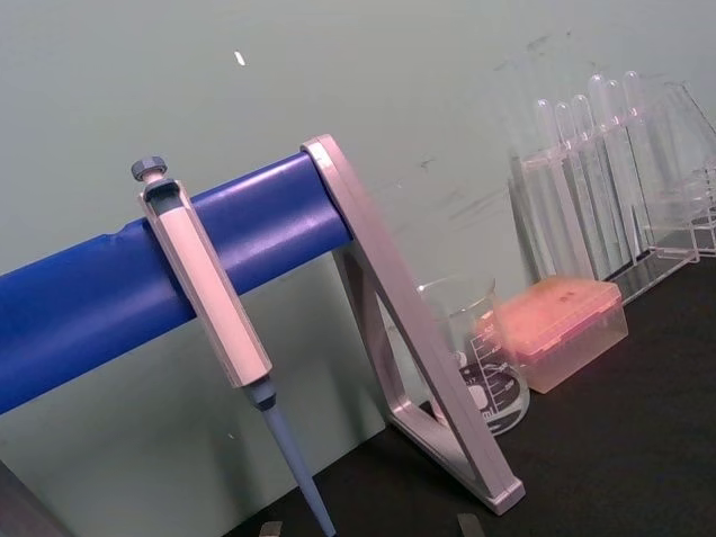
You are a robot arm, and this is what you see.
[request] Estimate the distance from the camera to the blue stand at (99, 292). Tell me briefly.
[reply] Roughly 0.245 m from the viewpoint.
[request] What's the z-distance of the pipette at (213, 325) from the camera? Tell me briefly.
[reply] Around 0.243 m.
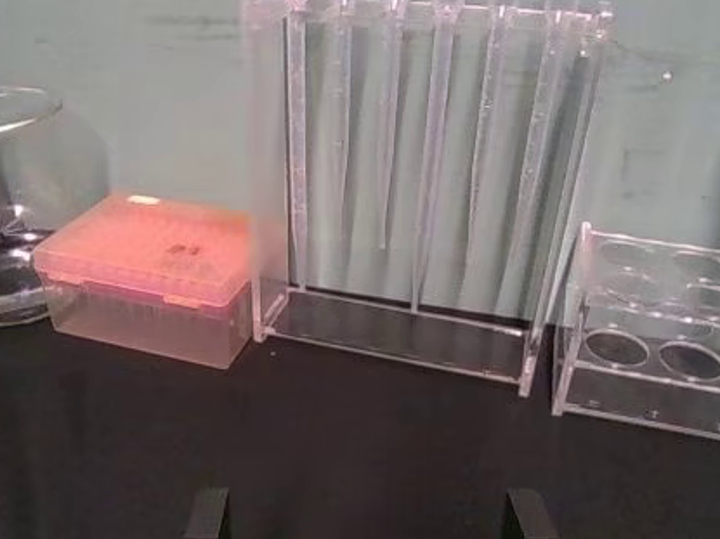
[request] Estimate the distance from the camera to the pink tip box at (148, 274). Tell me briefly.
[reply] Roughly 0.351 m from the viewpoint.
[request] What's the z-distance of the point at (228, 305) from the camera? Tell me briefly.
[reply] Around 0.345 m.
